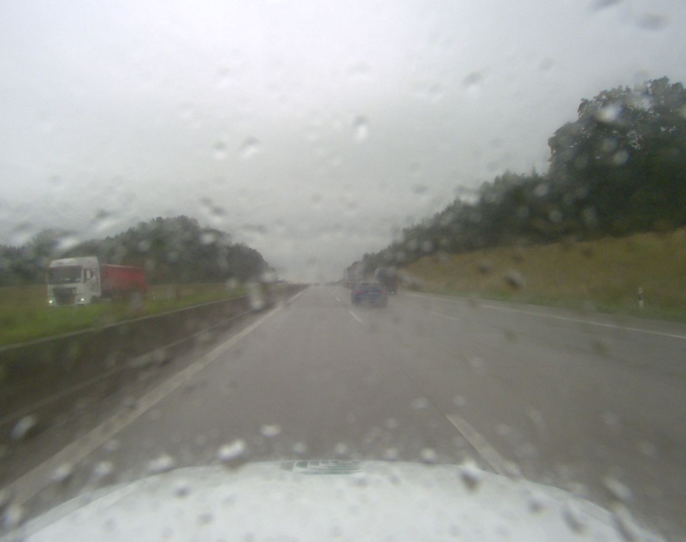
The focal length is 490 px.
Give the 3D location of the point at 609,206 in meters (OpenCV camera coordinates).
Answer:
(34.56, -8.25, 66.58)

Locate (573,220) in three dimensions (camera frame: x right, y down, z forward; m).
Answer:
(32.19, -7.02, 71.59)

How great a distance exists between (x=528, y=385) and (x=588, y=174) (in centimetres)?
6895

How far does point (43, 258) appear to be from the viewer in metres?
71.7

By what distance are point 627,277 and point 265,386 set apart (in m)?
25.5

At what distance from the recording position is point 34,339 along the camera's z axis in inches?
208

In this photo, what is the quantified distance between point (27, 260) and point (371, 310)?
223 feet

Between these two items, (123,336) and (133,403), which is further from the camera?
(123,336)

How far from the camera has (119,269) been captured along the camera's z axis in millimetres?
36211

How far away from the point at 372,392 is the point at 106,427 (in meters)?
3.34

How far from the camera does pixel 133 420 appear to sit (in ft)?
17.2

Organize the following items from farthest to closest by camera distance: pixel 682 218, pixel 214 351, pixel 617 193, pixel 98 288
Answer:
1. pixel 617 193
2. pixel 682 218
3. pixel 98 288
4. pixel 214 351

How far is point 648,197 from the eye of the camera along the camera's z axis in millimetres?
63424

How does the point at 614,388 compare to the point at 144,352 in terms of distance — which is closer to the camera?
the point at 614,388

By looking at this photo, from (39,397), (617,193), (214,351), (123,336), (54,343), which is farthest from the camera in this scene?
(617,193)

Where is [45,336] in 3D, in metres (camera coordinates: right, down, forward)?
(-3.55, 0.77, 5.55)

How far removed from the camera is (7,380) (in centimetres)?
446

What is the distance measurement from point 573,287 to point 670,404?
27303 millimetres

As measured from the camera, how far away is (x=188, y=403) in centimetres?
598

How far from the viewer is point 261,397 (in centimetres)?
647

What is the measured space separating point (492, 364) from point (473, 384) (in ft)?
6.56

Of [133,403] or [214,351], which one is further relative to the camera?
[214,351]

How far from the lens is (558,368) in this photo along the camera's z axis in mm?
8404
